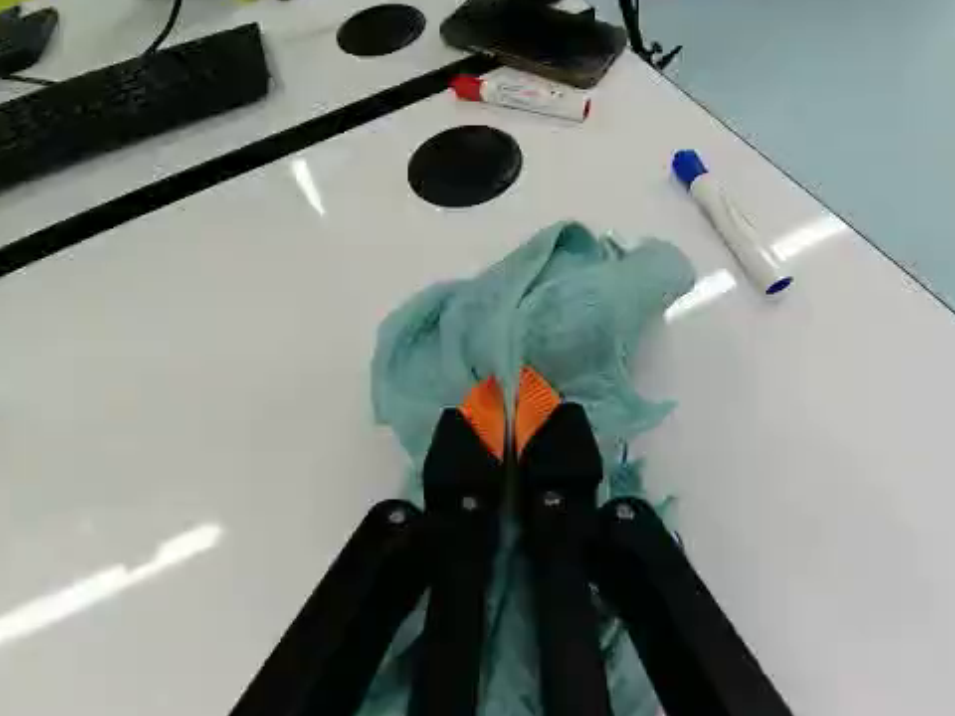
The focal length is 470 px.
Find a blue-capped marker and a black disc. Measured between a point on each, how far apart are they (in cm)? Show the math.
Blue-capped marker: at (759, 263), depth ≈ 28.8 cm
Black disc: at (468, 164), depth ≈ 37.0 cm
Difference in the image plane ≈ 20.2 cm
Depth difference = 37.0 − 28.8 = 8.2 cm
Total distance = √(difference in the image plane² + depth difference²) = √(20.2² + 8.2²) = 21.8 cm
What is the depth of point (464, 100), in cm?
41.3
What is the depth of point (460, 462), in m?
0.13
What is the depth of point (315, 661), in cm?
9.0
